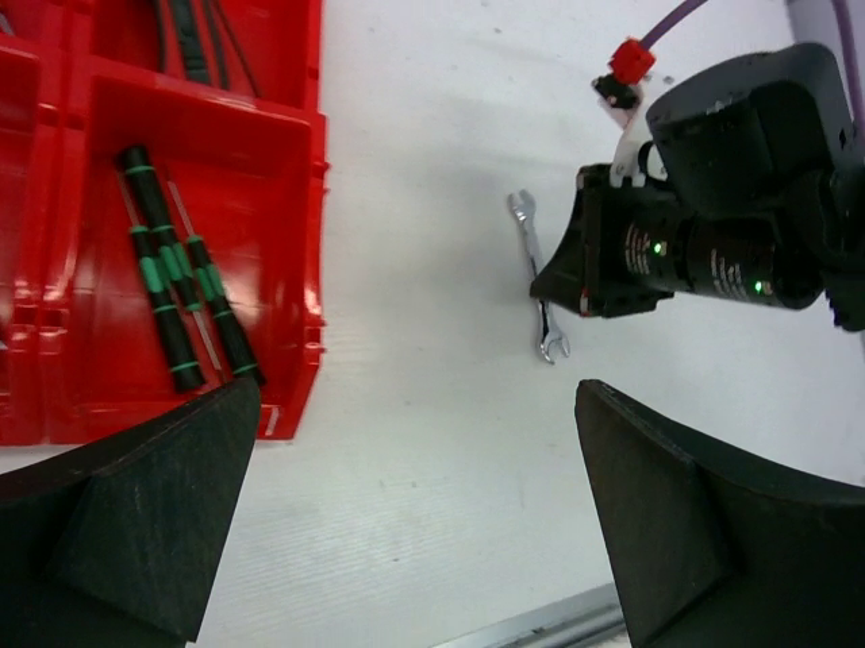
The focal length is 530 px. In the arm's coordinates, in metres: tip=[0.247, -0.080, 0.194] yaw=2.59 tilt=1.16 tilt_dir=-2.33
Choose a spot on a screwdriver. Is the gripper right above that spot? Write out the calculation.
Screwdriver: pixel (176, 343)
Going straight down, the gripper lands at: (299, 420)
Gap right in the picture ≈ -0.066 m
Gap up in the picture ≈ 0.042 m
Picture right, in the arm's axes = (cos(yaw), sin(yaw)) = (cos(2.59), sin(2.59)) = (-0.852, 0.524)
Picture up, in the arm's axes = (-sin(yaw), cos(yaw)) = (-0.524, -0.852)
Move = gap right * picture right + gap up * picture up = -0.066 * (-0.852, 0.524) + 0.042 * (-0.524, -0.852) = (0.034, -0.070) m
Goal = tip + move = (0.247, -0.080) + (0.034, -0.070) = (0.281, -0.150) m
Distance to move = sqrt(0.034^2 + (-0.070)^2) = 0.078 m
Lined up (within 0.02 m)? 0.078 >= 0.02, so no
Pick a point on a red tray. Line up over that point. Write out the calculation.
Red tray: pixel (85, 377)
Going straight down, the gripper lands at: (299, 420)
Gap right in the picture ≈ -0.108 m
Gap up in the picture ≈ 0.021 m
Picture right, in the arm's axes = (cos(yaw), sin(yaw)) = (cos(2.59), sin(2.59)) = (-0.852, 0.524)
Picture up, in the arm's axes = (-sin(yaw), cos(yaw)) = (-0.524, -0.852)
Move = gap right * picture right + gap up * picture up = -0.108 * (-0.852, 0.524) + 0.021 * (-0.524, -0.852) = (0.081, -0.074) m
Goal = tip + move = (0.247, -0.080) + (0.081, -0.074) = (0.328, -0.154) m
Distance to move = sqrt(0.081^2 + (-0.074)^2) = 0.110 m
Lined up to begin with (within 0.02 m)? 0.110 >= 0.02, so no
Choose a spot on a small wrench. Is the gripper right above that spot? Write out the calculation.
Small wrench: pixel (521, 203)
Going straight down, the gripper lands at: (299, 420)
Gap right in the picture ≈ 0.185 m
Gap up in the picture ≈ 0.189 m
Picture right, in the arm's axes = (cos(yaw), sin(yaw)) = (cos(2.59), sin(2.59)) = (-0.852, 0.524)
Picture up, in the arm's axes = (-sin(yaw), cos(yaw)) = (-0.524, -0.852)
Move = gap right * picture right + gap up * picture up = 0.185 * (-0.852, 0.524) + 0.189 * (-0.524, -0.852) = (-0.257, -0.064) m
Goal = tip + move = (0.247, -0.080) + (-0.257, -0.064) = (-0.010, -0.144) m
Distance to move = sqrt((-0.257)^2 + (-0.064)^2) = 0.265 m
Lined up (within 0.02 m)? 0.265 >= 0.02, so no
